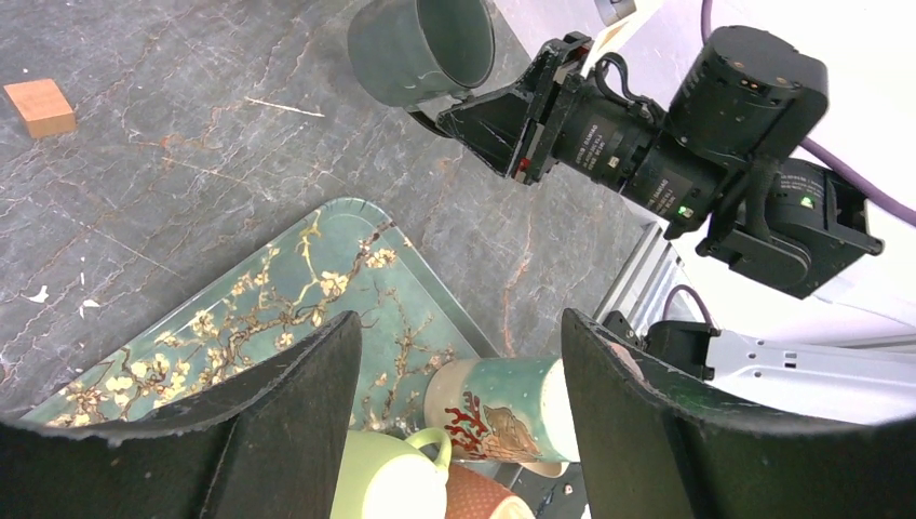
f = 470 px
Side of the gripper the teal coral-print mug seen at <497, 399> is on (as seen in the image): right
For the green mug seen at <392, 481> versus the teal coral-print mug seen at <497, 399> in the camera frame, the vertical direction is down.
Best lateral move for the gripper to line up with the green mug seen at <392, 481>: left.
